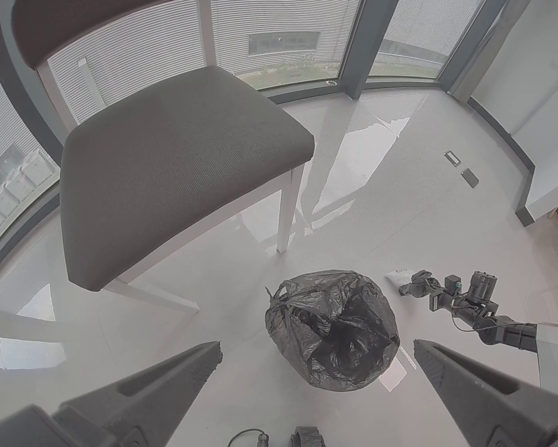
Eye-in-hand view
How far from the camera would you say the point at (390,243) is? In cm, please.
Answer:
71.2cm.
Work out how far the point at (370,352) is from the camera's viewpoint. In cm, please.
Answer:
37.5cm.
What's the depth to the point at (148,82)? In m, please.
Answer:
0.687m.
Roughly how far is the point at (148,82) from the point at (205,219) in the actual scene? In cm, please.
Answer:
81.8cm.
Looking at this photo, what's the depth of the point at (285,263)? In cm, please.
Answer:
65.9cm.
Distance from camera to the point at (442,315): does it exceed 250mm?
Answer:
Yes.
